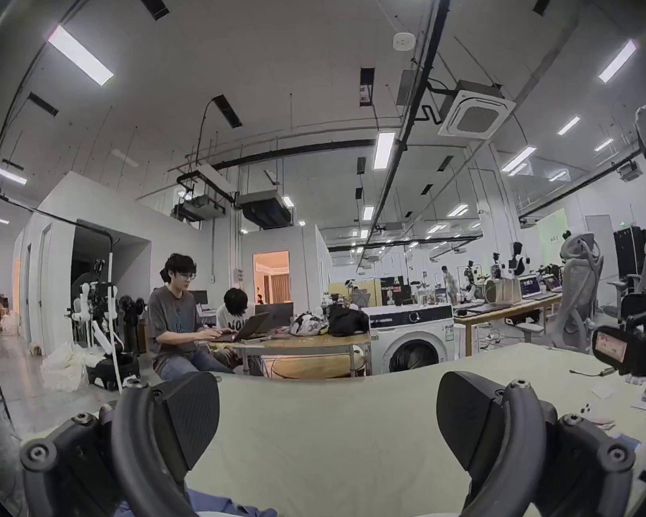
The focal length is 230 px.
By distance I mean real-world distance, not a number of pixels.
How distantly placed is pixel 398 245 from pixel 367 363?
7.47 meters

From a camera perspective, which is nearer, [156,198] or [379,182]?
[156,198]

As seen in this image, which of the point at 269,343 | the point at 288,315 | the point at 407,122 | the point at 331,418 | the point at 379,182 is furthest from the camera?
the point at 379,182

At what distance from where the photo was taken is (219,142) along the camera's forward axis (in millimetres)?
5356

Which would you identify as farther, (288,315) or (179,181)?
(179,181)

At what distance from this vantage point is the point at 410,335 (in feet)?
4.32

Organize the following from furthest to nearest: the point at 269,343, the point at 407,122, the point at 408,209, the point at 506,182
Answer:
1. the point at 408,209
2. the point at 506,182
3. the point at 407,122
4. the point at 269,343

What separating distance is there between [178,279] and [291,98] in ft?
15.44

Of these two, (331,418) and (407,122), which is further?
(407,122)

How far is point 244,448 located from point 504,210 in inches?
296.16

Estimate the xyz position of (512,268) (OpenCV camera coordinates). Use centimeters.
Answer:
(353.4, 14.8, 326.0)

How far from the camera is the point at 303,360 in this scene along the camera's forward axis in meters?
1.81

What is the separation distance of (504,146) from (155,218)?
33.219 feet

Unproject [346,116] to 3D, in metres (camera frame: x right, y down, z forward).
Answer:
(0.579, -3.532, 4.905)

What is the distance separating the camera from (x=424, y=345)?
4.388 ft

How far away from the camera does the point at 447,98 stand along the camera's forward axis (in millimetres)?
2409

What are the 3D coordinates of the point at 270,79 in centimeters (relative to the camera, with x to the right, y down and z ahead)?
(-106.9, -366.5, 361.5)

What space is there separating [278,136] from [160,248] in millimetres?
4037

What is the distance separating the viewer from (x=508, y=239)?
5009 millimetres

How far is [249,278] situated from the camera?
20.993ft

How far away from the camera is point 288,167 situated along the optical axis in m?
7.00

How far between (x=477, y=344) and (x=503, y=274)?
292.3 cm

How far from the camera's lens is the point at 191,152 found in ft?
17.70
